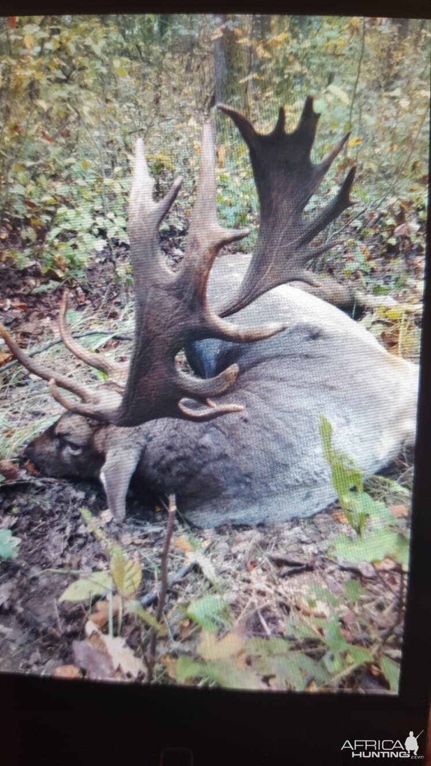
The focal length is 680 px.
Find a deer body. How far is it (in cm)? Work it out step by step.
Location: (268, 424)
Edges: (50, 473), (409, 363)
Apparent span = sqrt((409 - 50)^2 + (473 - 363)^2) = 375 px
True span: about 58.2 cm
Depth = focal length * true span / apparent span = 680 * 58.2 / 375 = 105.5 cm
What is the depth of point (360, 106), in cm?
96.2
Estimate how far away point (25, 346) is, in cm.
106.9
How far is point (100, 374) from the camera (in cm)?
112.2
